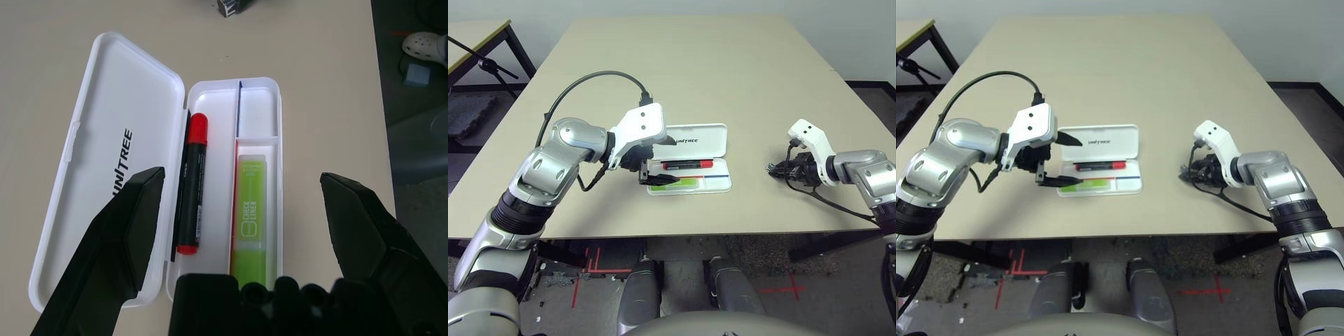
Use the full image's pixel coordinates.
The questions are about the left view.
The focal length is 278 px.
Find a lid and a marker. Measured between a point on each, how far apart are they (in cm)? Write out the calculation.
Lid: at (90, 140), depth ≈ 19.2 cm
Marker: at (192, 186), depth ≈ 23.0 cm
Gap across the image ≈ 7.5 cm
Depth gap = 23.0 − 19.2 = 3.8 cm
Distance = √(gap across the image² + depth gap²) = √(7.5² + 3.8²) = 8.4 cm
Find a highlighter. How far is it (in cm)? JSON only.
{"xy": [250, 217], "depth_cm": 21.5}
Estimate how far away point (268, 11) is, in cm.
29.9
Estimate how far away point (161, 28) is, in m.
0.322
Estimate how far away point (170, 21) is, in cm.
32.3
